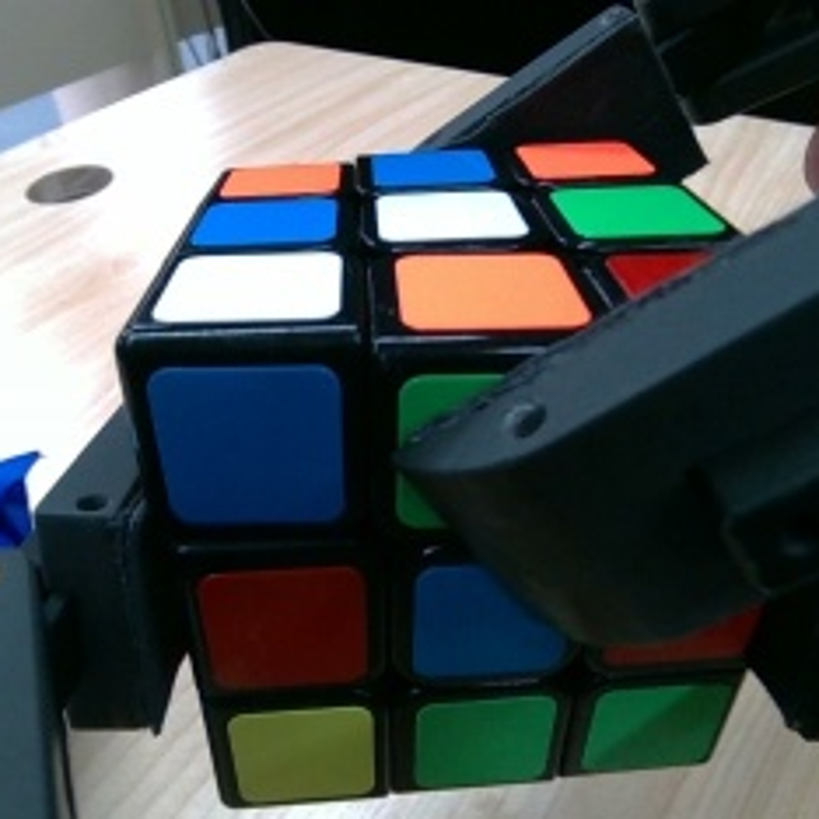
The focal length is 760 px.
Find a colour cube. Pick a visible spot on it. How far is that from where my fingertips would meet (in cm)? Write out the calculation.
Where the fingertips would meet: at (432, 463), depth ≈ 11.2 cm
Colour cube: at (376, 274), depth ≈ 7.0 cm
Forward = object depth - fingertip depth = 7.0 - 11.2 = -4.2 cm
Right of the fingertips ≈ -0.9 cm
Down from the fingertips ≈ -2.0 cm
Straight-line distance = √(forward² + right² + down²) = √((-4.2)² + (-0.9)² + (-2.0)²) = 4.7 cm
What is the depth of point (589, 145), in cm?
10.5
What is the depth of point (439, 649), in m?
0.078
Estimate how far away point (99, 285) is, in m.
0.343
